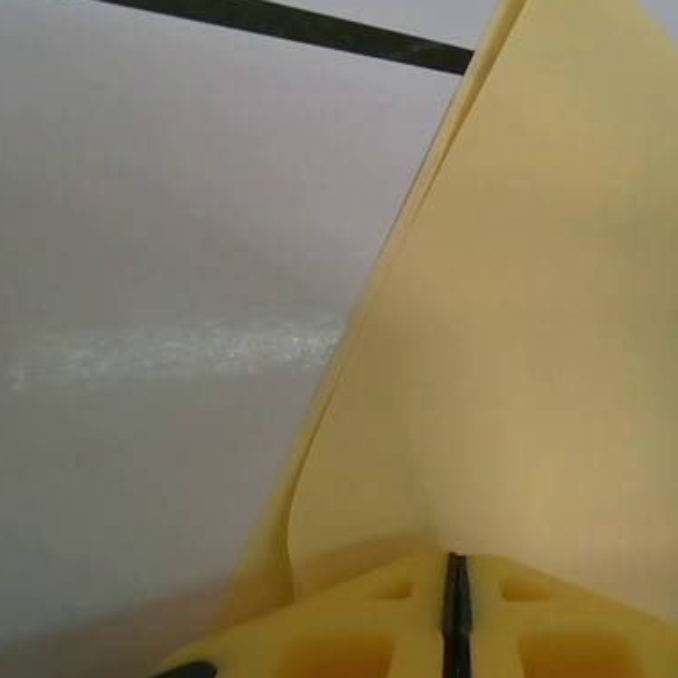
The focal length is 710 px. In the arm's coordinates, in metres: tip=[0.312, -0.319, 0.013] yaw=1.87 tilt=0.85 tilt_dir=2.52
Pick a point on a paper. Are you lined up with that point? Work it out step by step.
Paper: pixel (544, 391)
Where the gripper would land if lowered vertically: (430, 576)
Offset right in the picture ≈ 0.022 m
Offset up in the picture ≈ 0.025 m
Picture right, in the arm's axes = (cos(yaw), sin(yaw)) = (cos(1.87), sin(1.87)) = (-0.295, 0.956)
Picture up, in the arm's axes = (-sin(yaw), cos(yaw)) = (-0.956, -0.295)
Move = offset right × picture right + offset up × picture up = 0.022 × (-0.295, 0.956) + 0.025 × (-0.956, -0.295) = (-0.030, 0.014) m
New position = tip + move = (0.312, -0.319) + (-0.030, 0.014) = (0.282, -0.305) m
Distance to move = √((-0.030)² + 0.014²) = 0.033 m
Lined up (within 0.02 m)? 0.033 ≥ 0.02, so no
